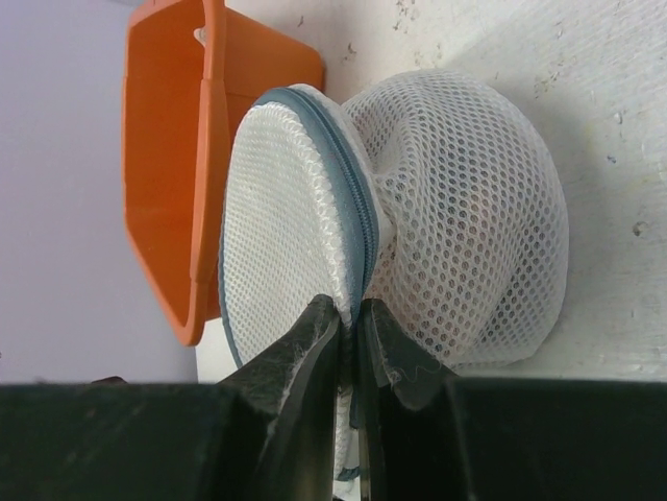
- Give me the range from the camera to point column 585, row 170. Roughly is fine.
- 19 cm
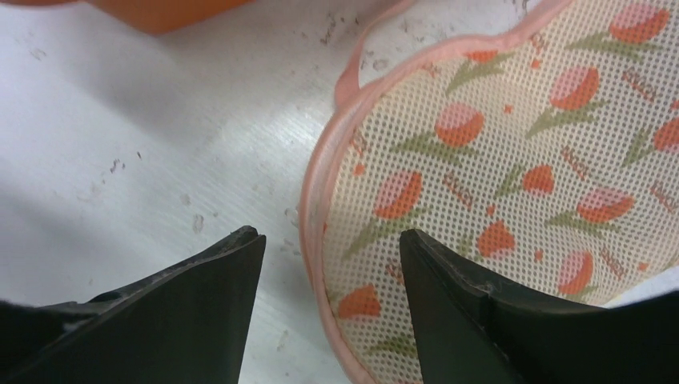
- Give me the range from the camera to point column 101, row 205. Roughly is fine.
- 21 cm
